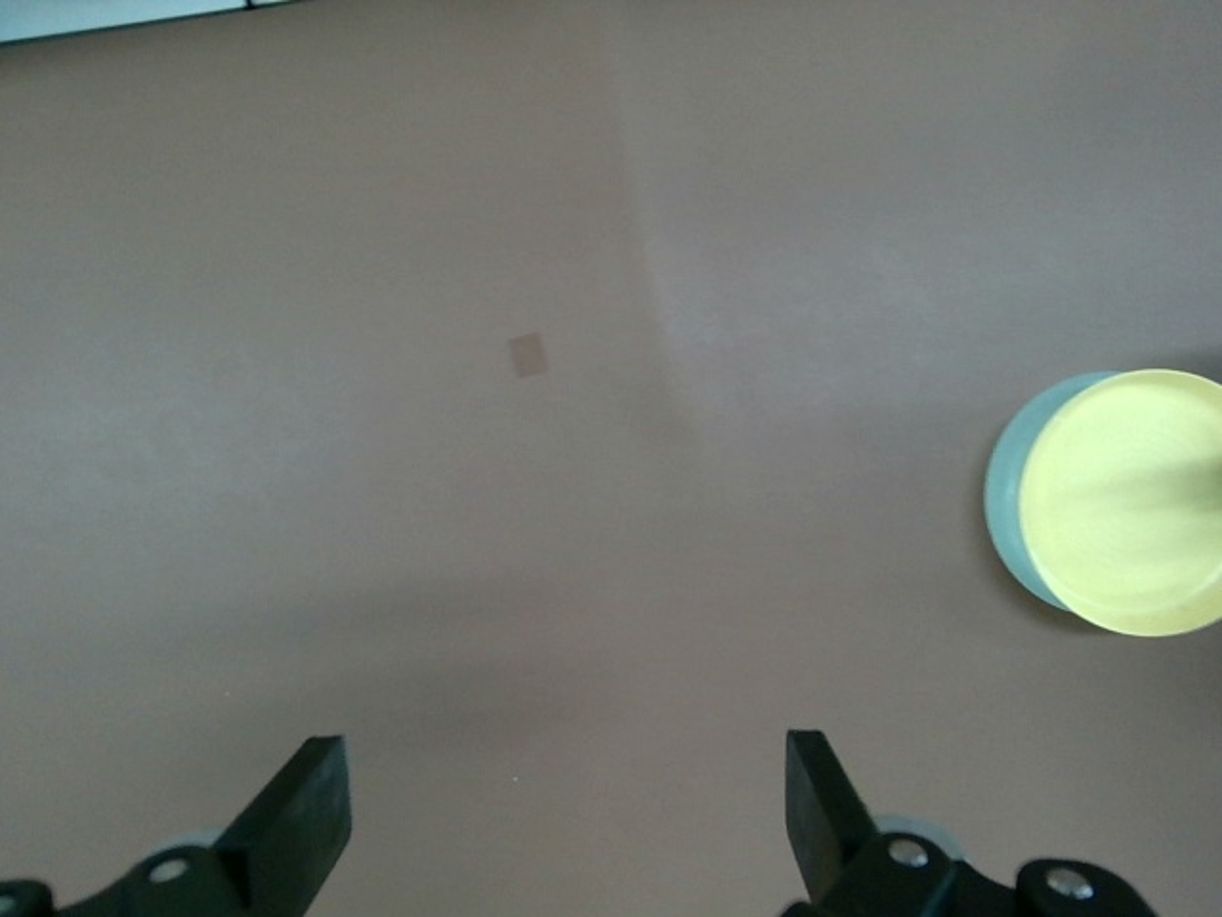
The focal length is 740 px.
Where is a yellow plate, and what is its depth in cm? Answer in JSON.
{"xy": [1121, 476], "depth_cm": 53.3}
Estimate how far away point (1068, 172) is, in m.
0.535
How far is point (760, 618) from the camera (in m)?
0.551
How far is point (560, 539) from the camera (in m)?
0.551
